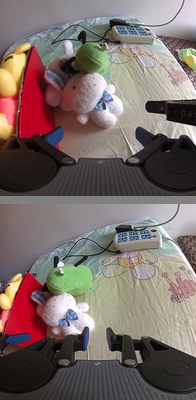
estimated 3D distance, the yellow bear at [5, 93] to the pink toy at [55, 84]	96 mm.
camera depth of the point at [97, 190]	38 mm.
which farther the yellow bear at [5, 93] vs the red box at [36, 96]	The red box.
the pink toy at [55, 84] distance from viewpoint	196 mm.
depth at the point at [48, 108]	217 mm.
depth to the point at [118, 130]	226 mm.
